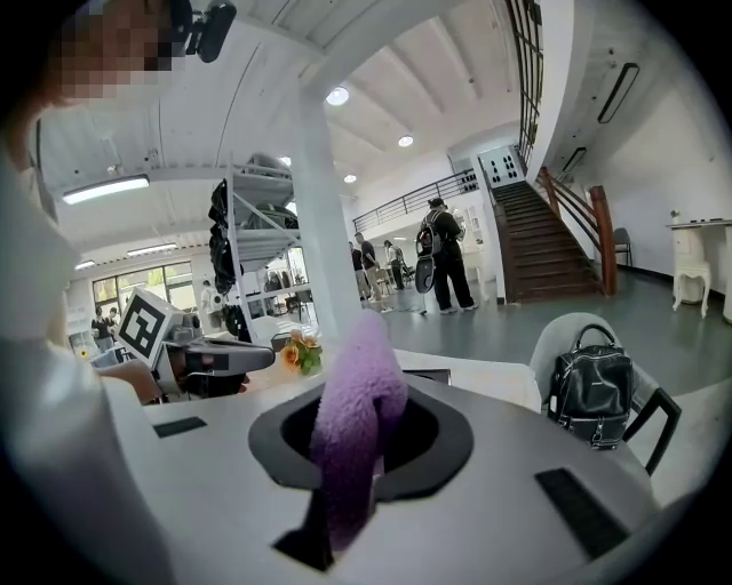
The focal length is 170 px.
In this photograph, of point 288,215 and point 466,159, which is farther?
point 466,159

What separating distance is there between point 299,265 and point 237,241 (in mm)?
4908

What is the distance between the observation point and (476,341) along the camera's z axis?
137.9 cm

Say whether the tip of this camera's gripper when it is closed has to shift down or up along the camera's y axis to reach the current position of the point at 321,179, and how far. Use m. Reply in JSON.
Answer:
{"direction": "up", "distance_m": 0.790}

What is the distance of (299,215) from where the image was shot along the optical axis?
3.619 ft

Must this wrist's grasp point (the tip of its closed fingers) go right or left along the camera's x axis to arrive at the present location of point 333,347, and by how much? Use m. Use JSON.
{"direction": "left", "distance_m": 0.127}

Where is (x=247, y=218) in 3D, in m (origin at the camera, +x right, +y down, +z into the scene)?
(-0.959, -0.560, 1.182)

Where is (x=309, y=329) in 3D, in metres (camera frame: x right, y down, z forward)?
(-0.499, 0.365, 1.448)

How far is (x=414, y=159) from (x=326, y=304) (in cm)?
663.8

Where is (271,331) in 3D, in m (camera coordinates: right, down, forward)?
(-0.932, 0.432, 1.549)

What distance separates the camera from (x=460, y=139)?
4.326 metres

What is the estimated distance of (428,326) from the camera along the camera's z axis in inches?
78.73

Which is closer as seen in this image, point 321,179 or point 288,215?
point 321,179

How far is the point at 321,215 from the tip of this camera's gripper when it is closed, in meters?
1.102

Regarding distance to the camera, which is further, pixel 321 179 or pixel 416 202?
pixel 416 202

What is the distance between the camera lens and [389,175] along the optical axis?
5.872 meters

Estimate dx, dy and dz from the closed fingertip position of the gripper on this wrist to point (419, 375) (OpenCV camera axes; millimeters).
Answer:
(96, 95, 162)

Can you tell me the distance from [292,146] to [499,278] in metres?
2.633

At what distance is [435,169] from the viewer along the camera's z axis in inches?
200.99

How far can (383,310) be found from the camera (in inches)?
120.81

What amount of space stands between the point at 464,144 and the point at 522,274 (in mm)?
5242

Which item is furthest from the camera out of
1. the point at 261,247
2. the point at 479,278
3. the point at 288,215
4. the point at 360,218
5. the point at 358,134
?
the point at 360,218

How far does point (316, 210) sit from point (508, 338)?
5.989 feet

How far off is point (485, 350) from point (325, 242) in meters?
1.468

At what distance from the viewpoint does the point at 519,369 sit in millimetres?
287

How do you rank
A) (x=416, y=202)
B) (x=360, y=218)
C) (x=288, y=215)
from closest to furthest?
(x=288, y=215) → (x=416, y=202) → (x=360, y=218)

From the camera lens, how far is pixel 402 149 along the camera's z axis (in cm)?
516.2
